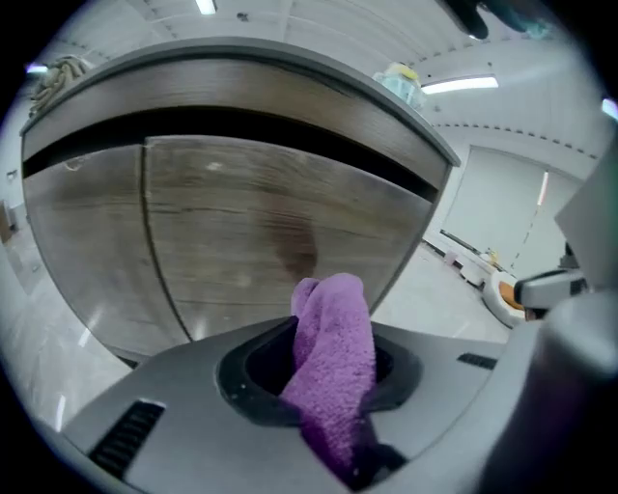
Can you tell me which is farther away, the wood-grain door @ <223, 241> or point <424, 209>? point <424, 209>
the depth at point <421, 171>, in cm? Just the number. 15.5
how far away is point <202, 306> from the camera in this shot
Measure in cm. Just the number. 17.2
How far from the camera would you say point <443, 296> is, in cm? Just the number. 118.6
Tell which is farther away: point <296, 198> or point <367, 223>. point <367, 223>
